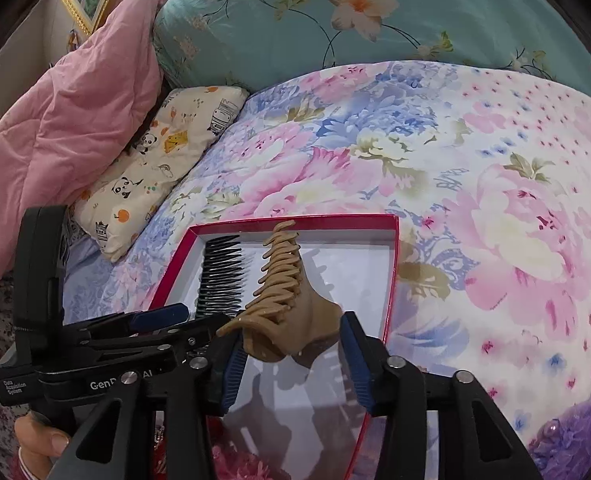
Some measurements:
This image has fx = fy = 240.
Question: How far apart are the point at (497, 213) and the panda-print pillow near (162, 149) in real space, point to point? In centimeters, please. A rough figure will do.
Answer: 57 cm.

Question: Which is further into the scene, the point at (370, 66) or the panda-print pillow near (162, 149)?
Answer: The panda-print pillow near (162, 149).

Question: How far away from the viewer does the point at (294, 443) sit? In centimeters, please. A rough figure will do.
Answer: 11 cm.

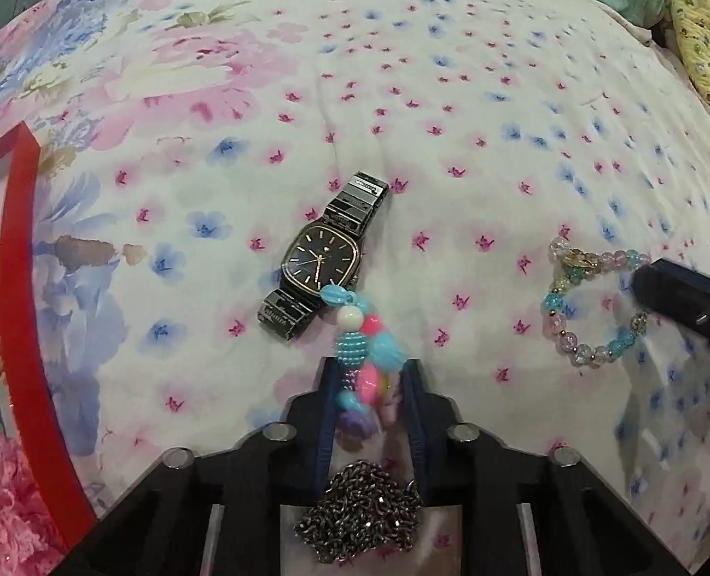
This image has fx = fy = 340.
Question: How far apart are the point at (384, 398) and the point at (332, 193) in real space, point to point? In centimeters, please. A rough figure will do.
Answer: 9 cm.

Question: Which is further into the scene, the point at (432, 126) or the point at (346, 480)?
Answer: The point at (432, 126).

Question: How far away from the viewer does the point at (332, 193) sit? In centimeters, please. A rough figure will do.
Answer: 15 cm.

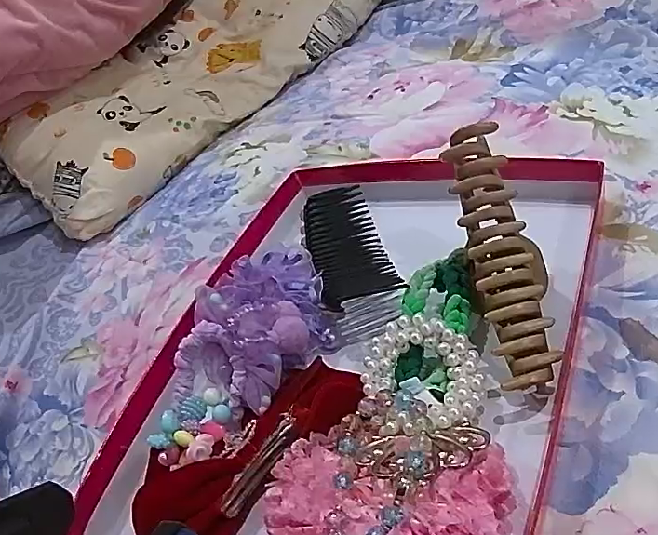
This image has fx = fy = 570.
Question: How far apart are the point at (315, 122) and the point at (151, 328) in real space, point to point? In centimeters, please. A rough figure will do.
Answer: 25 cm.

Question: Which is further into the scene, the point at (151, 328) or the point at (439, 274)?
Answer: The point at (151, 328).

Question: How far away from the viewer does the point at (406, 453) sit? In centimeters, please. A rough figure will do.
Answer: 20 cm.

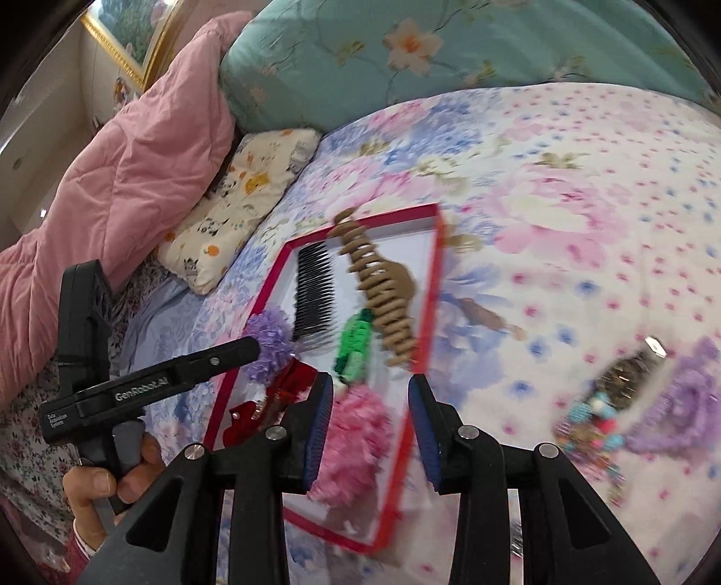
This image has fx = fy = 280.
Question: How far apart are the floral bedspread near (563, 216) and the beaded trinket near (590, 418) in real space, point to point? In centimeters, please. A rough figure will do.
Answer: 17 cm.

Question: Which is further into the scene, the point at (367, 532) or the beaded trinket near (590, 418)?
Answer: The point at (367, 532).

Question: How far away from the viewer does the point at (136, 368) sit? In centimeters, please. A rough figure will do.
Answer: 45 cm.

